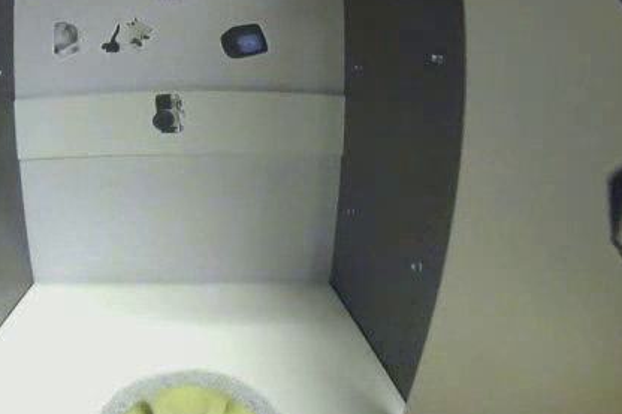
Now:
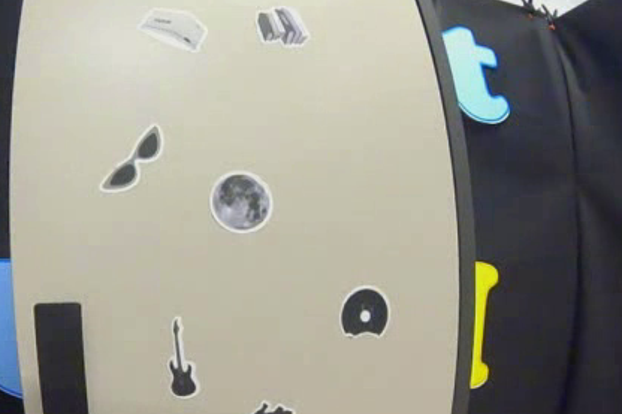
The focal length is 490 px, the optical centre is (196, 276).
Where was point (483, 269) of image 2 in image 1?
hidden
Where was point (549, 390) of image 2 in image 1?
hidden
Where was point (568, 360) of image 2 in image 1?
hidden
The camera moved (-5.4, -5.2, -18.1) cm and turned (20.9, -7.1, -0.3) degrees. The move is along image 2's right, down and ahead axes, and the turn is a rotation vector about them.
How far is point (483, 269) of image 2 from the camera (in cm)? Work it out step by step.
Match in image 1: hidden, so can't triangulate
Depth ≈ 99.8 cm
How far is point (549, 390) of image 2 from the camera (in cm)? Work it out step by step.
Match in image 1: hidden, so can't triangulate
Depth ≈ 100.5 cm
